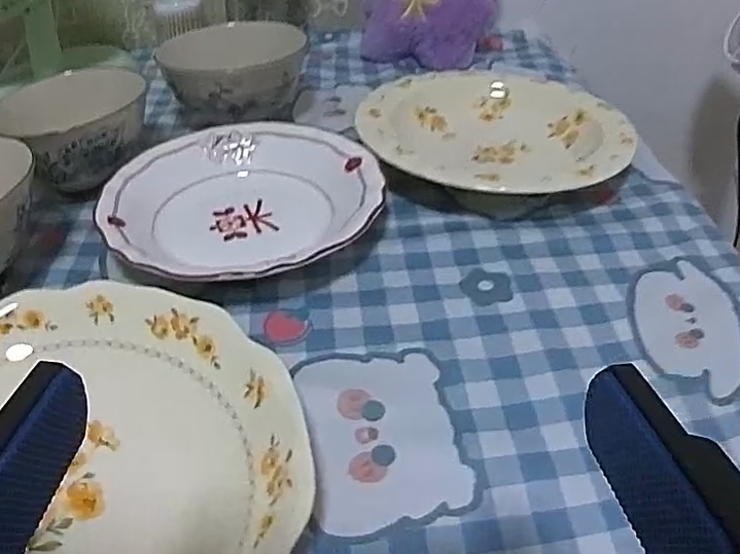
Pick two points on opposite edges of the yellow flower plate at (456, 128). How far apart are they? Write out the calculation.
Actual size ≈ 19.9 cm
Edges: (356, 120), (636, 145)
Size in pixels = √((636 − 356)² + (145 − 120)²) = 281 px
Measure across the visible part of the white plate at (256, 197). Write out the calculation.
Actual size ≈ 17.1 cm
Edges: (95, 223), (383, 182)
Size in pixels = √((383 − 95)² + (223 − 182)²) = 291 px
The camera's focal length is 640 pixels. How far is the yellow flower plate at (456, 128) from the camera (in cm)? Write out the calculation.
Depth = focal length × actual size / size in pixels = 640 × 19.9 / 281 = 45.3 cm
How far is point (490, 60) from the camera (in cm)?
63.1
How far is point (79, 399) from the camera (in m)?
0.106
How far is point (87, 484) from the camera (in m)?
0.229
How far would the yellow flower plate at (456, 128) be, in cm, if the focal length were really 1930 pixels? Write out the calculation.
Depth = focal length × actual size / size in pixels = 1930 × 19.9 / 281 = 136.7 cm
